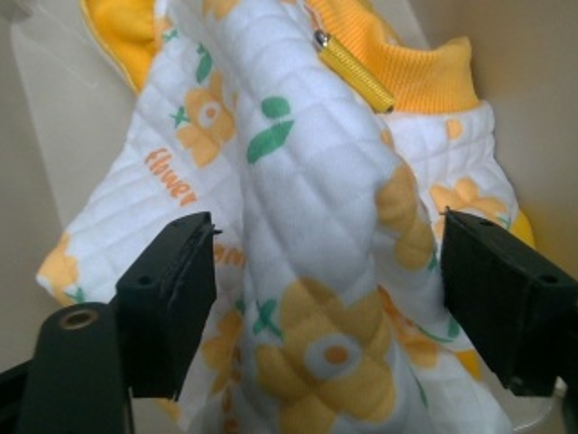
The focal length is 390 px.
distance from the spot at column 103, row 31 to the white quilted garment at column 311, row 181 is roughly 0.13 m
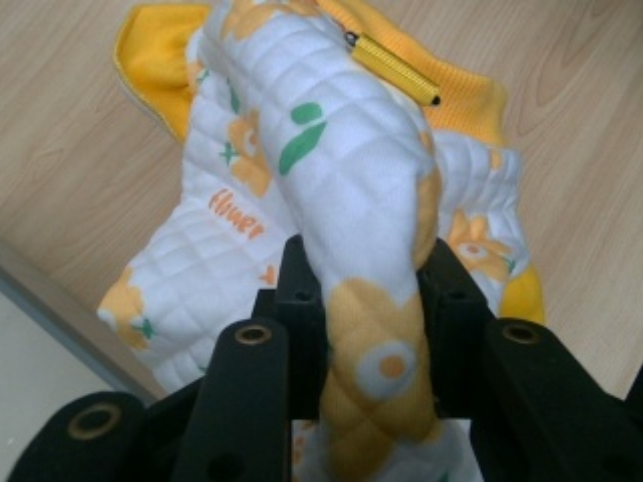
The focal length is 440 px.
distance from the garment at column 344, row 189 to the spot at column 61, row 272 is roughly 0.29 m
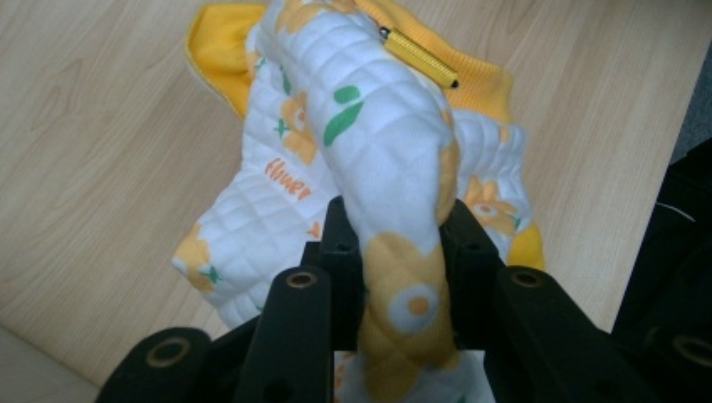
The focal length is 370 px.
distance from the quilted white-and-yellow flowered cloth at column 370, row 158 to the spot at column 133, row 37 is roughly 0.28 m
